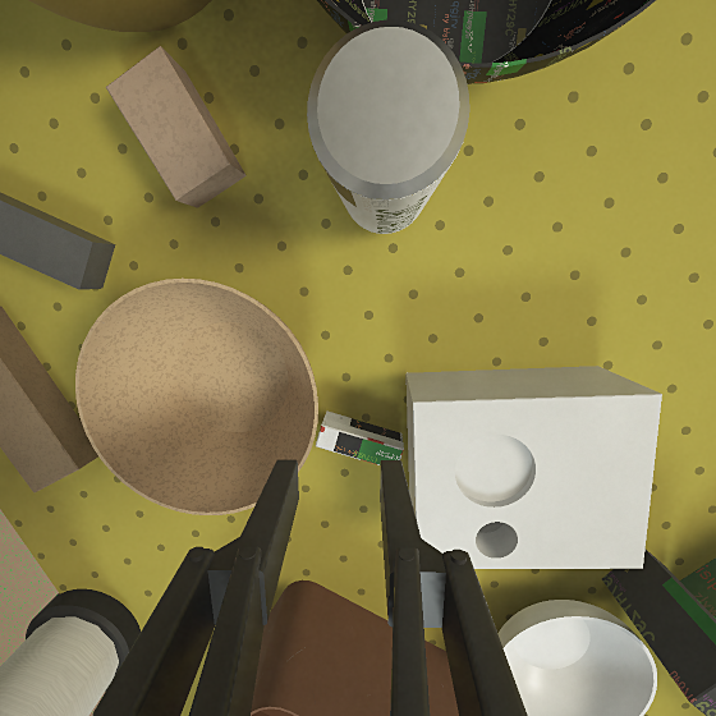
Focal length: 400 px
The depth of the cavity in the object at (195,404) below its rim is 0.058 meters.
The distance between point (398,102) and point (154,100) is 0.175 meters.
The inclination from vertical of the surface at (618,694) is 27 degrees.
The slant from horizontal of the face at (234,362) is 0 degrees.
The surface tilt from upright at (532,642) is 90 degrees.
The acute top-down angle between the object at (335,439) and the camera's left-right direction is 16 degrees.
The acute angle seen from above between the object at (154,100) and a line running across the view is 60 degrees.
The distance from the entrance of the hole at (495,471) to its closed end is 0.006 meters.
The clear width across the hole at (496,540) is 0.024 meters.
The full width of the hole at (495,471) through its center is 0.045 meters.
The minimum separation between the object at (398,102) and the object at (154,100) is 0.064 meters.
